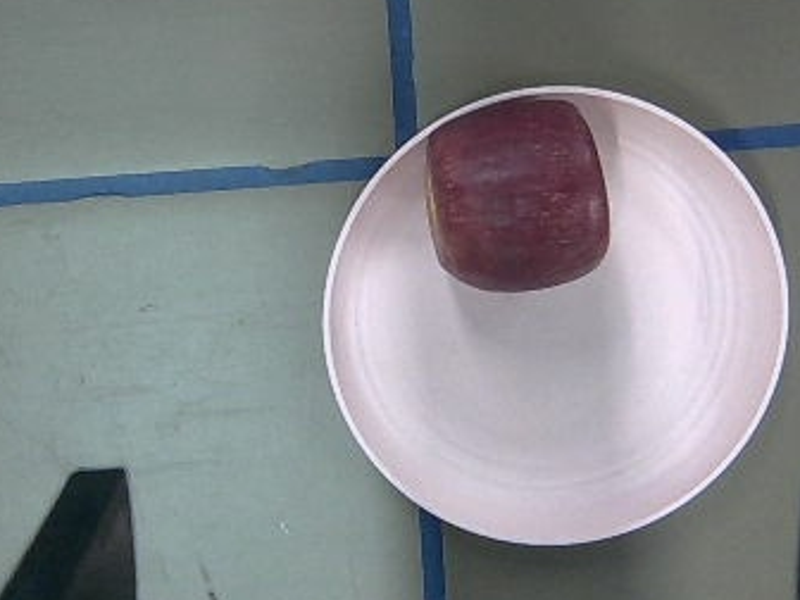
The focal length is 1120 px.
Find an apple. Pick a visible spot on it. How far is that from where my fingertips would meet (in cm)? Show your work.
Where the fingertips would meet: at (463, 497), depth ≈ 15.9 cm
Apple: at (515, 170), depth ≈ 40.6 cm
Ahead = object depth − fingertip depth = 40.6 − 15.9 = 24.7 cm
Right of the fingertips ≈ 3.7 cm
Down from the fingertips ≈ -5.9 cm
Distance = √(ahead² + right² + down²) = √(24.7² + 3.7² + (-5.9)²) = 25.7 cm
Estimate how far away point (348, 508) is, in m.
0.50
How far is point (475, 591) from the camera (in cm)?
51.1
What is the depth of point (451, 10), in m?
0.47
